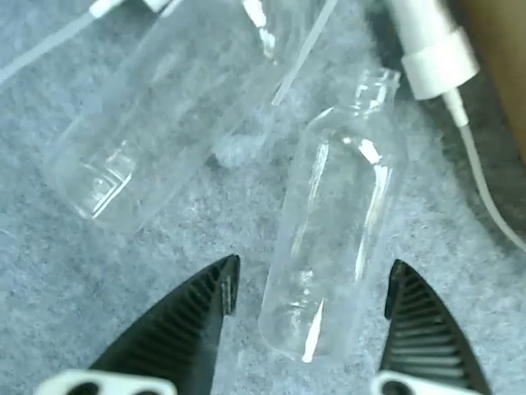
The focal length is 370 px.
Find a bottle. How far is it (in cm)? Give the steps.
Position in the image: (348, 166)
Opposite edges: (295, 359), (374, 70)
Apparent size = sqrt((374 - 295)^2 + (359 - 70)^2) = 300 px
True size: about 14.3 cm
Distance = focal length * true size / apparent size = 370 * 14.3 / 300 = 17.6 cm
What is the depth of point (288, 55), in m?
0.146
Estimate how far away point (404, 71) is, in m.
0.149
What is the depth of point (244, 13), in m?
0.141
